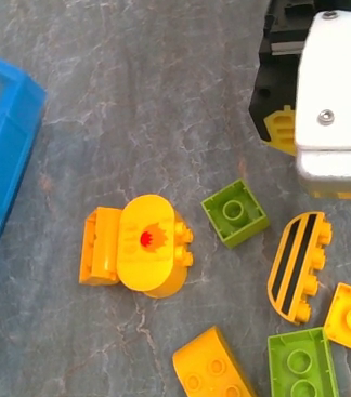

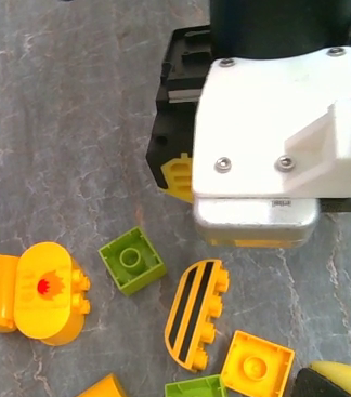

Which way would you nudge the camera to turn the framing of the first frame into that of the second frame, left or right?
right
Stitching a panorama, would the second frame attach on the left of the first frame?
no
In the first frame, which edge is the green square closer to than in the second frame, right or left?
right
